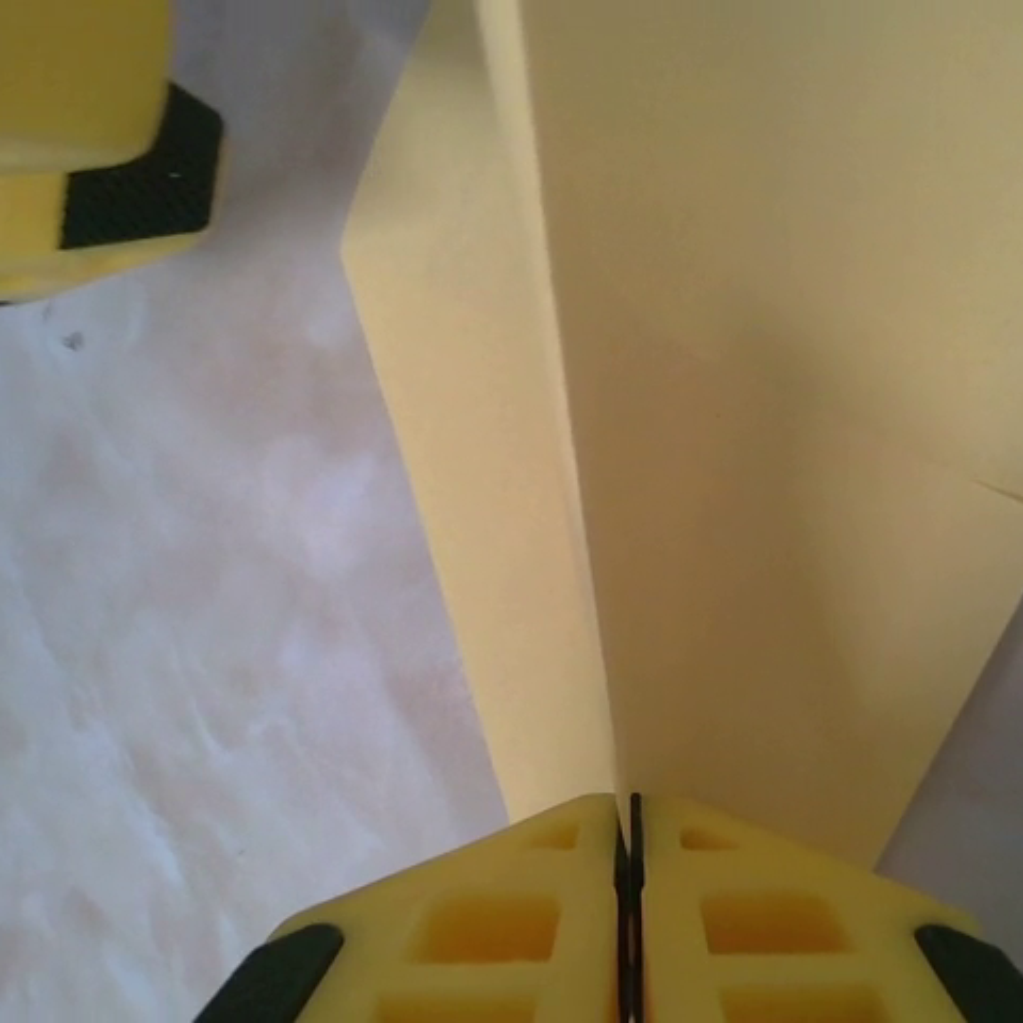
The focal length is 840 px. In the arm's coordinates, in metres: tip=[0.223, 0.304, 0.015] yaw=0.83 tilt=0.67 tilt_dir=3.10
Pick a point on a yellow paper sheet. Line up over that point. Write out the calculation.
Yellow paper sheet: pixel (740, 288)
Going straight down, the gripper lands at: (656, 822)
Error right in the picture ≈ 0.012 m
Error up in the picture ≈ 0.061 m
Picture right, in the arm's axes = (cos(yaw), sin(yaw)) = (cos(0.83), sin(0.83)) = (0.675, 0.738)
Picture up, in the arm's axes = (-sin(yaw), cos(yaw)) = (-0.738, 0.675)
Move = error right × picture right + error up × picture up = 0.012 × (0.675, 0.738) + 0.061 × (-0.738, 0.675) = (-0.037, 0.050) m
Target = tip + move = (0.223, 0.304) + (-0.037, 0.050) = (0.186, 0.354) m
Length of the move = √((-0.037)² + 0.050²) = 0.062 m
Lined up to begin with (within 0.02 m)? 0.062 ≥ 0.02, so no
